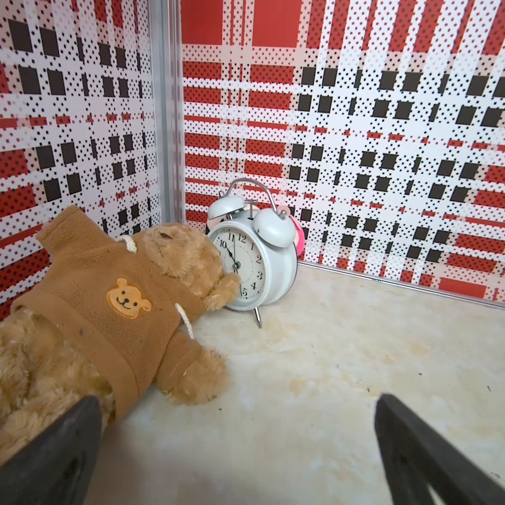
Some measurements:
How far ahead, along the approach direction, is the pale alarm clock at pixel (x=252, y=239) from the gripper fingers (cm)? 21.6
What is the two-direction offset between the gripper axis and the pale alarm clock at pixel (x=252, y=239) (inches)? right by 0.7, then down by 1.6
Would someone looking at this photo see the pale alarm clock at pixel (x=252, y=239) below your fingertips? no
